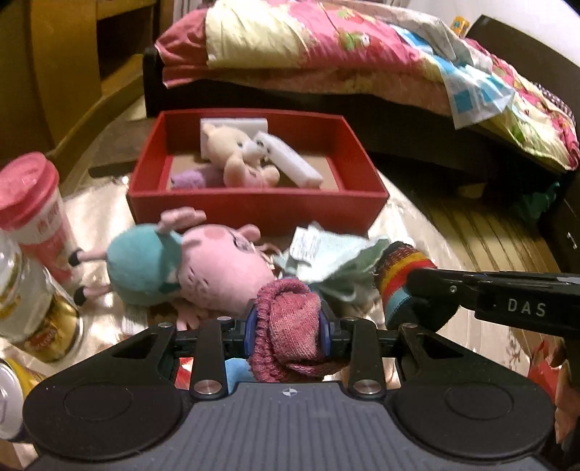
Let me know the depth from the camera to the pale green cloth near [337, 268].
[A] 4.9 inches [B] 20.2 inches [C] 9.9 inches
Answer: C
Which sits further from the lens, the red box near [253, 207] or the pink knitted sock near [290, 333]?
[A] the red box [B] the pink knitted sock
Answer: A
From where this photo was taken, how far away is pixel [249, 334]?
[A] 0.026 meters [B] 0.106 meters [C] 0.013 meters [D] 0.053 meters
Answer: B
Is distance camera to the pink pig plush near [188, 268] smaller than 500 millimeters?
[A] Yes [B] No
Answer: A
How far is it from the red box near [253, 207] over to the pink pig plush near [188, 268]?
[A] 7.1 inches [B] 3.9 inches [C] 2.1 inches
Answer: B
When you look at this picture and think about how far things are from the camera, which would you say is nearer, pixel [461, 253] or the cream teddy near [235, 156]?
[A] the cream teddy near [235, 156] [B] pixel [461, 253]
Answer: A
